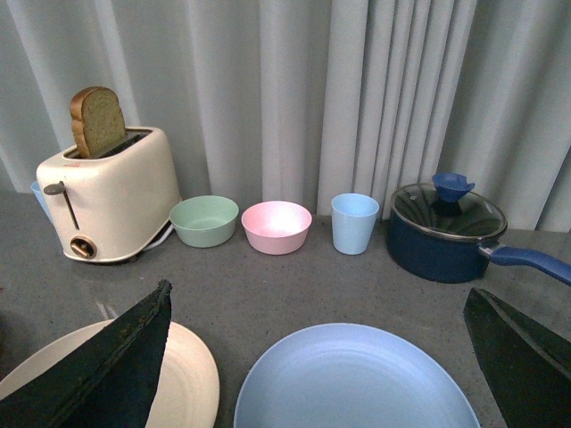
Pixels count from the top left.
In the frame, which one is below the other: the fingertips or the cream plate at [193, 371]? The cream plate at [193, 371].
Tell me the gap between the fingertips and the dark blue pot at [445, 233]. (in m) 0.44 m.
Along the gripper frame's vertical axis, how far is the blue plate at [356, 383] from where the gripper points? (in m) 0.27 m down.
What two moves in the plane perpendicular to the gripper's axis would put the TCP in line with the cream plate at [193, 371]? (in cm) 11 cm to the left, 26 cm down.
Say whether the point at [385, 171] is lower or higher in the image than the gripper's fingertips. Higher.
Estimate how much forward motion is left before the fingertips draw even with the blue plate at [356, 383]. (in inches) 6 in.
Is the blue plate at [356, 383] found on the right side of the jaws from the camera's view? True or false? True.
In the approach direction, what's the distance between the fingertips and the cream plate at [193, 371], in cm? 17 cm.
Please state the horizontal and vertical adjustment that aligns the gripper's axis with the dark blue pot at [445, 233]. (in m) 0.21 m to the right, 0.19 m down.
